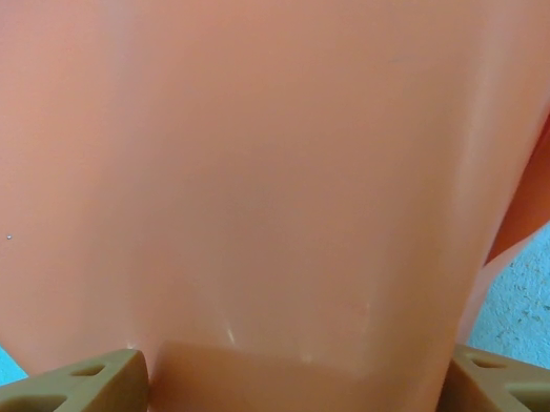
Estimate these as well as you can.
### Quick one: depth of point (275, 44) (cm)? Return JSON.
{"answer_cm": 9.0}

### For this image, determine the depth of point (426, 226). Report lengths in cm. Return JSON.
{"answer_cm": 7.2}

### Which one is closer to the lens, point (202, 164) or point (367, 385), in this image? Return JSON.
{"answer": "point (367, 385)"}

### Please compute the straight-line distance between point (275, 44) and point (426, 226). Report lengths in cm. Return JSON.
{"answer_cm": 5.0}

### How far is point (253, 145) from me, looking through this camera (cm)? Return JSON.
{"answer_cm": 8.8}

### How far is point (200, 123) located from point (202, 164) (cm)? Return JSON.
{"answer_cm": 1.0}

